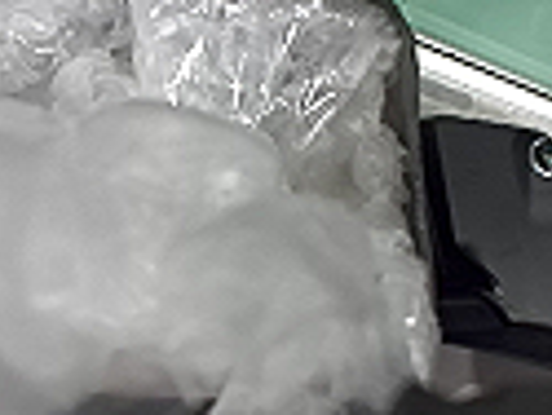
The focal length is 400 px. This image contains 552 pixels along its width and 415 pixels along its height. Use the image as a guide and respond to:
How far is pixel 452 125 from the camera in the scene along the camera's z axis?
22.15 inches

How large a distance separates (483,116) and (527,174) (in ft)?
1.217

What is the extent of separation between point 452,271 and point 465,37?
58.7cm

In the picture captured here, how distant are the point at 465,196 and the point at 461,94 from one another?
445 millimetres

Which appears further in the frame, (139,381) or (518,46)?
(518,46)

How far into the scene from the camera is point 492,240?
541 mm

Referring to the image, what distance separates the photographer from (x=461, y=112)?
2.900ft

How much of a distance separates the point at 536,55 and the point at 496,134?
1.437ft

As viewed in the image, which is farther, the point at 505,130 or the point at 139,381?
the point at 505,130

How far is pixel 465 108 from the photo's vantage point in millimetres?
890

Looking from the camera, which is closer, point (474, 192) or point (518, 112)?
point (474, 192)

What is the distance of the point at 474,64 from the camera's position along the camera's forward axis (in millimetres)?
891

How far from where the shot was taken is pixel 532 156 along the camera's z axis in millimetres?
589

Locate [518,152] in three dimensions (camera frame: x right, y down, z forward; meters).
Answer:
(0.360, -0.082, 0.587)

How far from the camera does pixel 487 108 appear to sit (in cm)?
90.6

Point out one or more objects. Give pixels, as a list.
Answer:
- trash bag (99, 245)

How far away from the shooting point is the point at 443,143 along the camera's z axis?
553 millimetres

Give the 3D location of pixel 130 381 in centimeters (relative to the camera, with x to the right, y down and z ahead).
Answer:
(-4.7, 5.6, 13.0)
